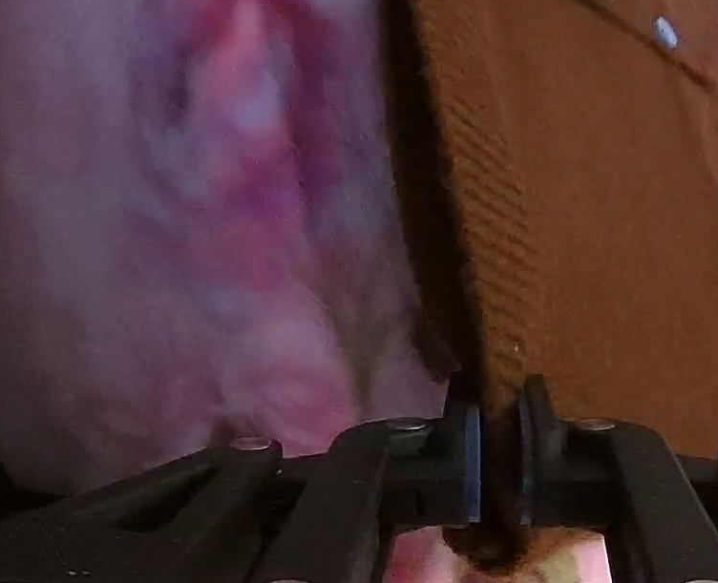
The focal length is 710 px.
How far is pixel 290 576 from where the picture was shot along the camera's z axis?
67mm

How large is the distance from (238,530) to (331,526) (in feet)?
0.040

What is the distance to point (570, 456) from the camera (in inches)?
3.76

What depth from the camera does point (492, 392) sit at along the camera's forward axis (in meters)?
0.120

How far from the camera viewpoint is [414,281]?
174mm

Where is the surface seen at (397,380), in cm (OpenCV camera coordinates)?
(0.9, 2.1, 17.0)

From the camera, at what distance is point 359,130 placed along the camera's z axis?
176 mm

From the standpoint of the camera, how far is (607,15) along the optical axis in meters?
0.269

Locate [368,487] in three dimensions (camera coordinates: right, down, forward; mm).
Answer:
(1, 23, 83)

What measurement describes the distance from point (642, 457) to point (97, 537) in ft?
0.219

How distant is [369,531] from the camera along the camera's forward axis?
0.247 ft

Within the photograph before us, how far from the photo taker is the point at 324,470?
0.087 meters

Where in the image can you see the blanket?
[164, 58]
